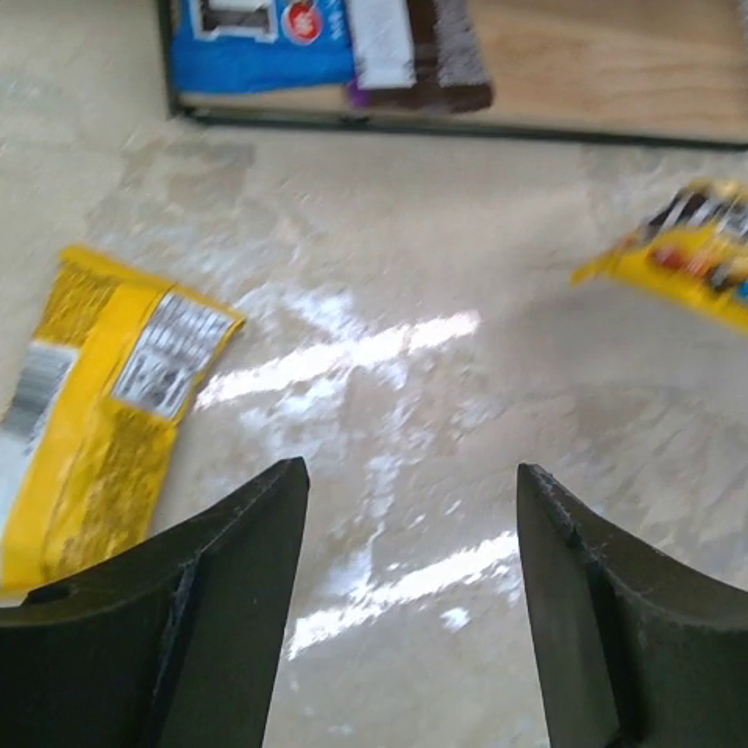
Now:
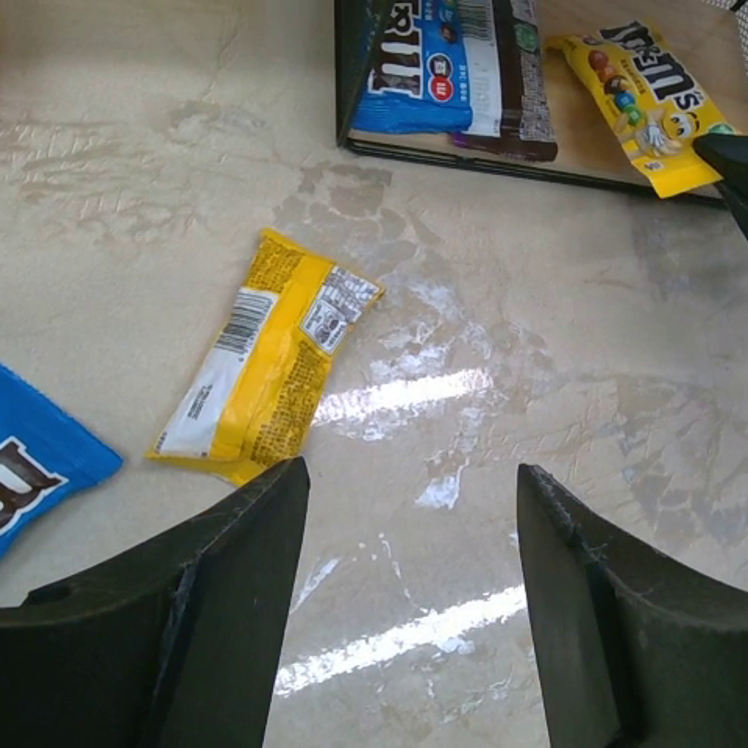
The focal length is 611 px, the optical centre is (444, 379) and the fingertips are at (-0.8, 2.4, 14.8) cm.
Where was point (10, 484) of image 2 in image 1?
out of view
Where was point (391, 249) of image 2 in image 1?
[259, 254]
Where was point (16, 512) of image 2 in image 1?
out of view
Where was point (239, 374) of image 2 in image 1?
[26, 472]
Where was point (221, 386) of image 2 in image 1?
[2, 492]
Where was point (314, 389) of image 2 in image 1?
[151, 470]
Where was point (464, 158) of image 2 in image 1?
[354, 118]
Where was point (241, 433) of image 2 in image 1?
[37, 555]
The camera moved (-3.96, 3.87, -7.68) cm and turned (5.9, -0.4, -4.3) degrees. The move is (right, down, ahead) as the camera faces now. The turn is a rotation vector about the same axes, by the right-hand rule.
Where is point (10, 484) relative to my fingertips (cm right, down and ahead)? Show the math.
Same point in image 1: out of view, so can't triangulate
Depth by eye ≈ 22.4 cm
Right of the camera ≈ -16.2 cm
Down from the camera ≈ 3.9 cm
From the fingertips = (right, down, depth) − fingertips = (-16.2, 3.9, 22.4) − (-0.8, 2.4, 14.8) = (-15.4, 1.5, 7.6) cm
Between the fingers? no
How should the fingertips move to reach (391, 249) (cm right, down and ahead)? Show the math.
Same point in image 1: (259, 254)
Lens distortion: small
With the camera's turn undone = (259, 254) rotated by (-5.9, 0.4, 4.3) degrees = (274, 306)
Disparity in x = 274 − 391 = -117 px
Pixels from centre = 274 − 444 = -170 px
Depth = (focal length × move right − pixels from centre × move ahead) / disparity = (611 × (-3.96) − (-170) × (-7.68)) / (-117) = (-2419.56 − 1305.6) / (-117) = -3725.16 / (-117) = 31.8 cm
Right of the camera = (x − centre x) × depth / focal length = (391 − 444) × 31.8 / 611 = -2.8 cm
Down from the camera = (y − centre y) × depth / focal length = (249 − 379) × 31.8 / 611 = -6.8 cm
From the fingertips = (right, down, depth) − fingertips = (-2.8, -6.8, 31.8) − (-0.8, 2.4, 14.8) = (-2.0, -9.2, 17.0) cm
Between the fingers? no
